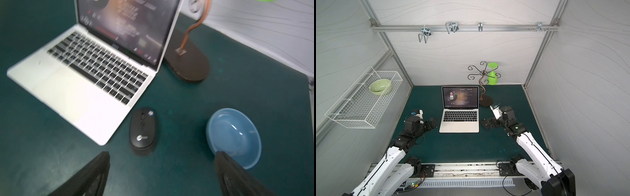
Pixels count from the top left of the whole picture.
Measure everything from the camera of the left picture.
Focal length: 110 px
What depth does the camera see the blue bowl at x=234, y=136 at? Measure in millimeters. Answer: Around 280 millimeters
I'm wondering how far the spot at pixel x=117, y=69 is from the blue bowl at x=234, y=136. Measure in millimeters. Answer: Around 352 millimeters
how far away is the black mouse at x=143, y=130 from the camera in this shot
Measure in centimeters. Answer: Around 23.9 centimeters
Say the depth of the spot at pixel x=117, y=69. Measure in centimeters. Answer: Around 31.1 centimeters
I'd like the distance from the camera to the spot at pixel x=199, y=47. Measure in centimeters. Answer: Around 40.0 centimeters
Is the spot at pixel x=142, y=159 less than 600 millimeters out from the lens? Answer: Yes
